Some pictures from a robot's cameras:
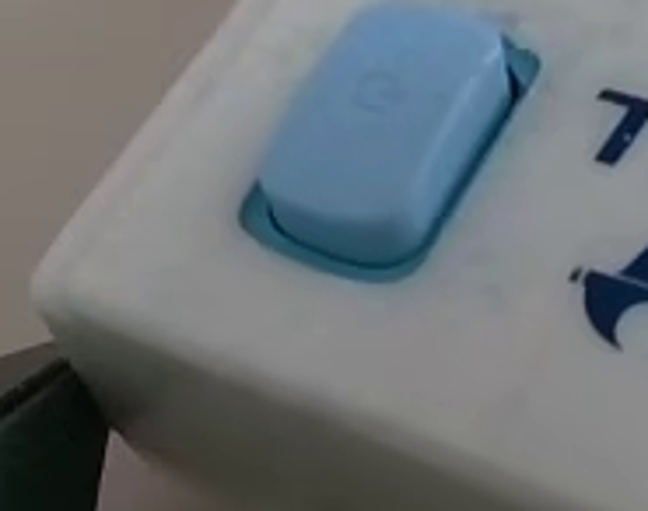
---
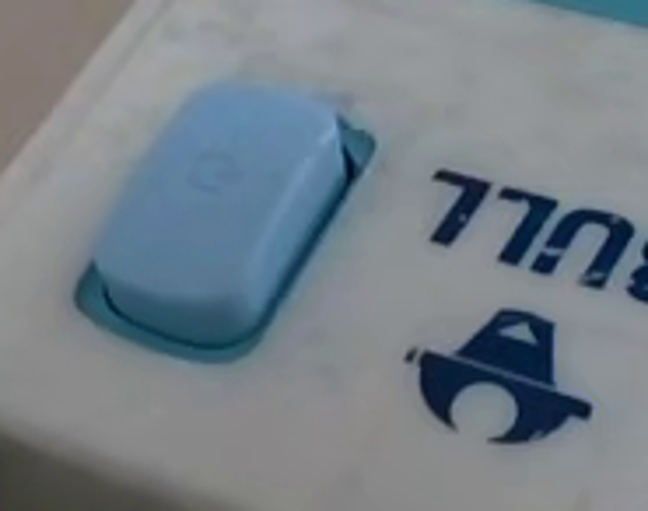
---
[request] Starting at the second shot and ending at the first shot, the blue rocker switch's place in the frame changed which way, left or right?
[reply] right
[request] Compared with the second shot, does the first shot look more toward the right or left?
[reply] left
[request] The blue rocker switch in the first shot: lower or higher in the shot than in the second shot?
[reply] higher
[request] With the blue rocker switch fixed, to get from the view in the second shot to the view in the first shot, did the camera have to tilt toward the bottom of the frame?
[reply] yes
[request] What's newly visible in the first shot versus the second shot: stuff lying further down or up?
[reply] down
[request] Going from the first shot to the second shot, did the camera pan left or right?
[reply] right
